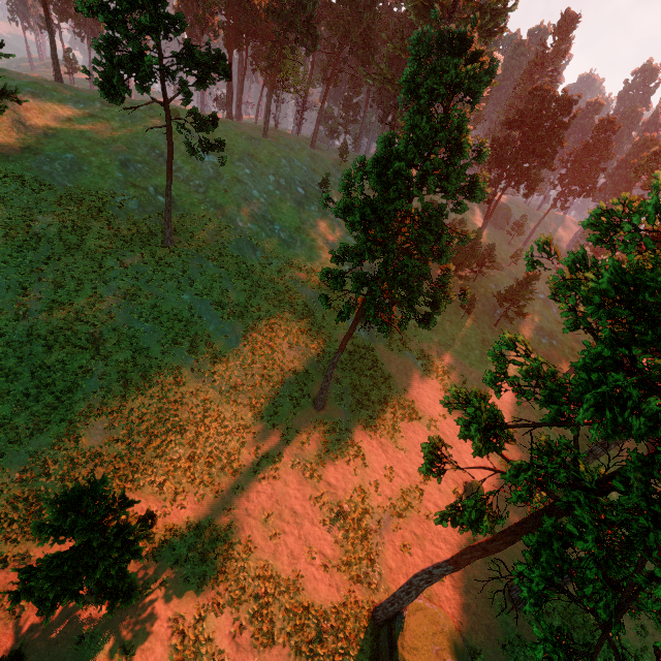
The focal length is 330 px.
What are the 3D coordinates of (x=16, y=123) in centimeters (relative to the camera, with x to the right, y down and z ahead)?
(-3063, -2017, 3219)

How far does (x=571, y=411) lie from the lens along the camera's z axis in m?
8.19

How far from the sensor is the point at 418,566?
21.3 meters

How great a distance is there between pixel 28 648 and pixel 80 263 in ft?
76.9

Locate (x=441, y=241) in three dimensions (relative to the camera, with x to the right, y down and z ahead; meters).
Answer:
(5.44, -4.38, 16.20)

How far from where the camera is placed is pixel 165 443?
2180 centimetres

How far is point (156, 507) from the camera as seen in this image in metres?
19.5

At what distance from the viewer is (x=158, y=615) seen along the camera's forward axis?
15766mm

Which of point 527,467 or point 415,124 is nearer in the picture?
point 527,467

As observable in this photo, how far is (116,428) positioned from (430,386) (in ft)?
88.8

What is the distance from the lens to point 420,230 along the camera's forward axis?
15352 millimetres

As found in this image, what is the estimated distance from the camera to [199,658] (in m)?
15.2

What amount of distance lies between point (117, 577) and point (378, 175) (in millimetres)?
20104

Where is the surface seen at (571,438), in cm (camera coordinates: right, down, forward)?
(2497, 1117, 3422)

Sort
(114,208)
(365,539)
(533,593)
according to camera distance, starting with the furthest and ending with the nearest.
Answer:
(114,208) → (365,539) → (533,593)

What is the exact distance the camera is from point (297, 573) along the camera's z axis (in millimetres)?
18984

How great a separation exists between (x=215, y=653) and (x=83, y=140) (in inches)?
1766

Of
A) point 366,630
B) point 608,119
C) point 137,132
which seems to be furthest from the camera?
point 608,119

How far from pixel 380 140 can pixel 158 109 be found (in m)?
41.6

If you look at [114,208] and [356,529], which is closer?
[356,529]

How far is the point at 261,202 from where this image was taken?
41688 millimetres

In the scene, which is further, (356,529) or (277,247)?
(277,247)

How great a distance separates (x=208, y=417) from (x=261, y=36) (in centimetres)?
6494
